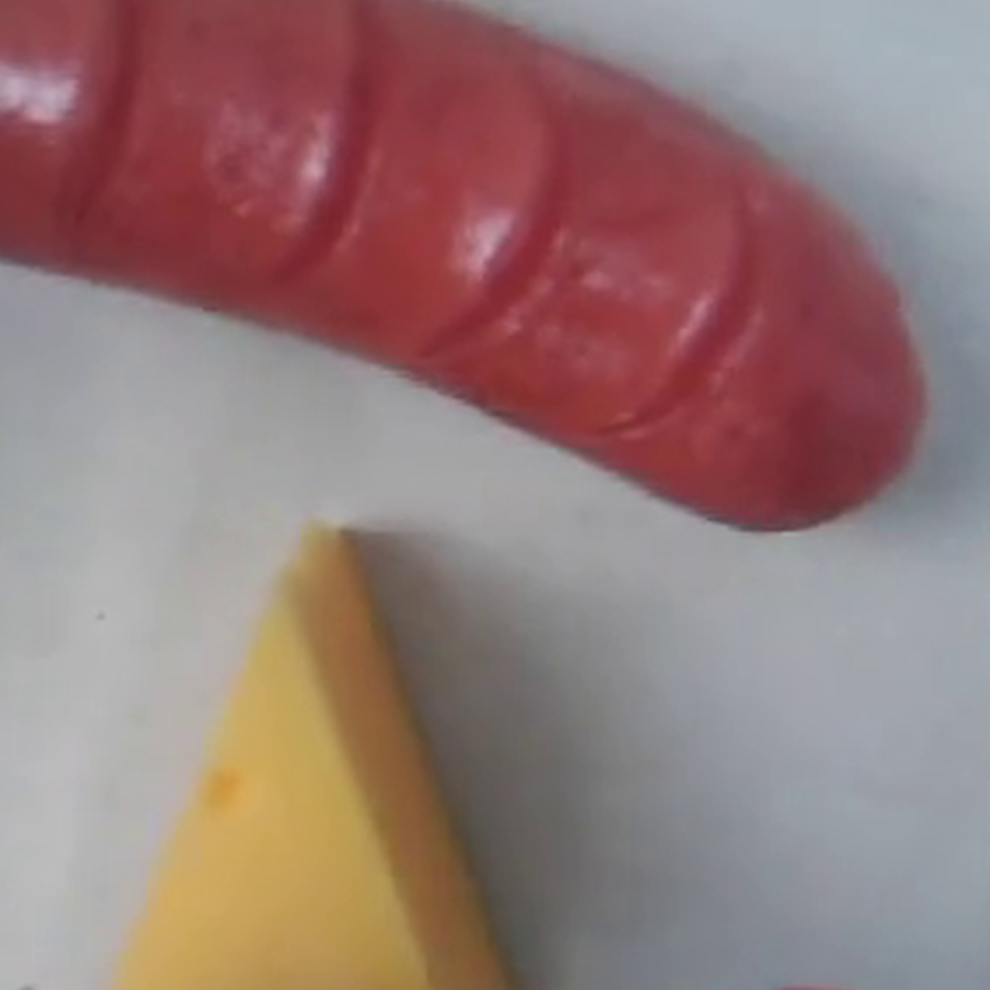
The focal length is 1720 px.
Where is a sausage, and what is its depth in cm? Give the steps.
Location: (306, 145)
Edges: (330, 343), (451, 4)
Size in the image = √((451 - 330)² + (343 - 4)²) = 360 px
Actual size ≈ 2.8 cm
Depth = focal length · actual size / size in the image = 1720 · 2.8 / 360 = 13.4 cm
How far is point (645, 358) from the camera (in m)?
0.133
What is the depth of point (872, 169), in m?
0.149
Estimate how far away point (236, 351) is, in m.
0.162
